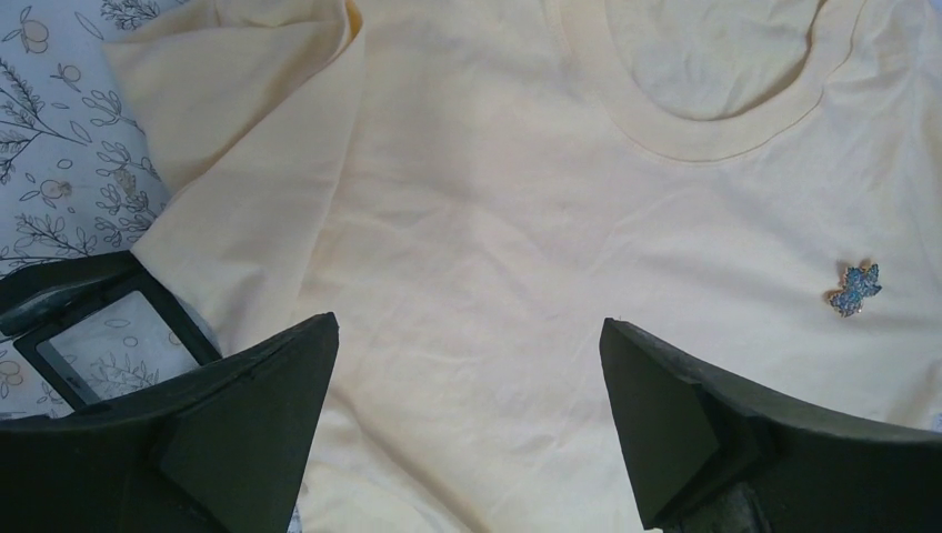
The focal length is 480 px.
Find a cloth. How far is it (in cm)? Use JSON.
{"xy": [544, 205], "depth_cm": 27.3}
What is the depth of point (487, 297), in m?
0.28
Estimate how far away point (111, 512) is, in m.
0.06
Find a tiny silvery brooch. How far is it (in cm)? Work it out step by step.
Position in the image: (861, 288)
Opposite edges: (834, 309), (876, 265)
Size in pixels = √((876 - 834)² + (309 - 265)²) = 61 px
Physical size ≈ 4.2 cm
Distance = focal length × physical size / size in pixels = 480 × 4.2 / 61 = 33.0 cm
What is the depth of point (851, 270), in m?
0.32
